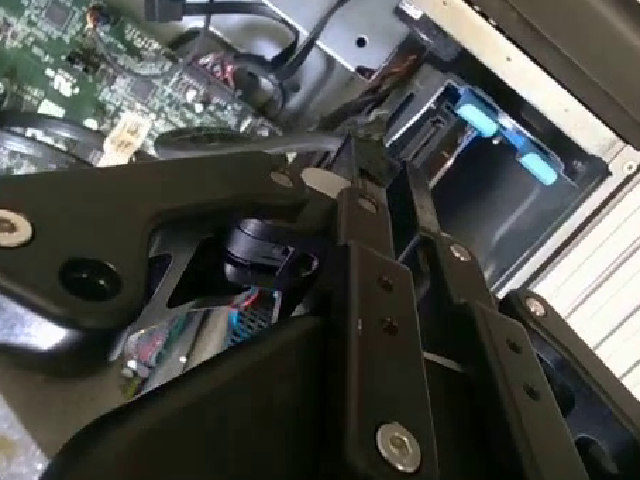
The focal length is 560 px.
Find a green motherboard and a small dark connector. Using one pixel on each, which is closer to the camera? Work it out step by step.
Green motherboard: at (4, 40), depth ≈ 31.4 cm
Small dark connector: at (161, 9), depth ≈ 28.4 cm
Compare the depths: 28.4 < 31.4
Closer: small dark connector
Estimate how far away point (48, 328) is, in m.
0.062
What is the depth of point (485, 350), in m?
0.088
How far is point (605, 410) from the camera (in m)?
0.097
